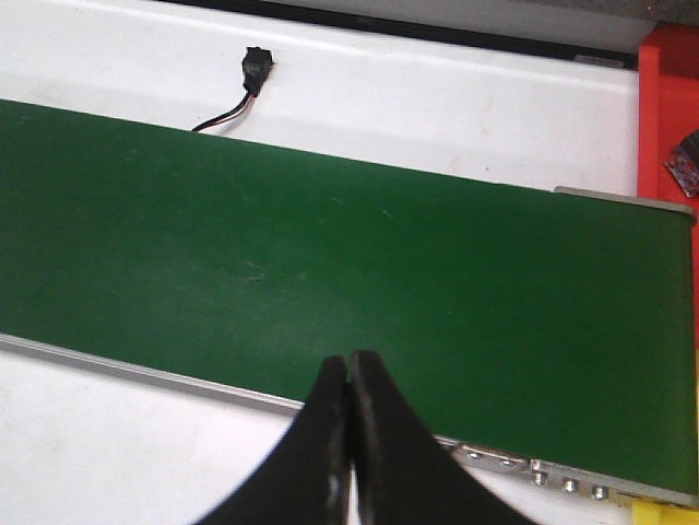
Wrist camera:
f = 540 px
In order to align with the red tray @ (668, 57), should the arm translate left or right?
right
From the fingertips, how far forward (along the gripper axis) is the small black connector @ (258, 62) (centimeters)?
36.6
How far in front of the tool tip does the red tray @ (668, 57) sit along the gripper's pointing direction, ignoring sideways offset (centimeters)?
34.4
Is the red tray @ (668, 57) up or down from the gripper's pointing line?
up
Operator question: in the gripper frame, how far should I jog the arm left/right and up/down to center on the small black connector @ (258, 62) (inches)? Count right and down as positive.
[-3.0, -2.3]
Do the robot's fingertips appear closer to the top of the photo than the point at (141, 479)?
yes
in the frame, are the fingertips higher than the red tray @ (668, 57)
no
